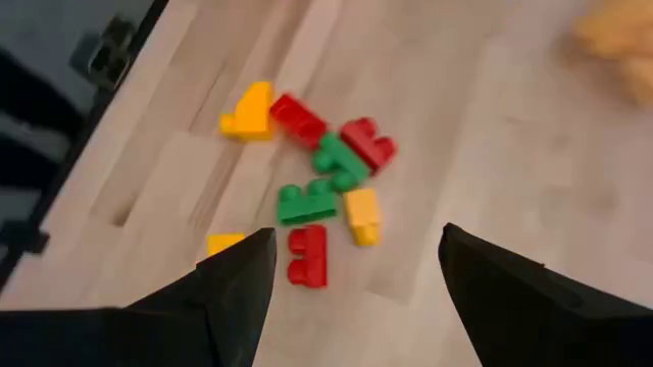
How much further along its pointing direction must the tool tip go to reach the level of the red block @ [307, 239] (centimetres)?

~20.1 cm

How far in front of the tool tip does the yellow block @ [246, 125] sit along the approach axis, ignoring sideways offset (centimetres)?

~27.1 cm

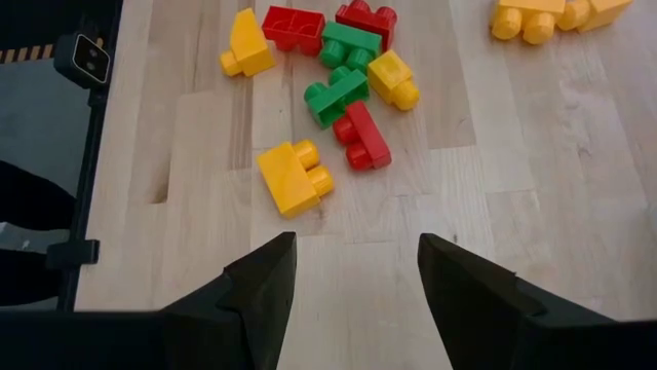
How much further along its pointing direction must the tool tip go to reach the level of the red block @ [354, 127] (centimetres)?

~23.0 cm

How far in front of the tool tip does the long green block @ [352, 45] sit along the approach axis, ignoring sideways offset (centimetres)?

~28.3 cm

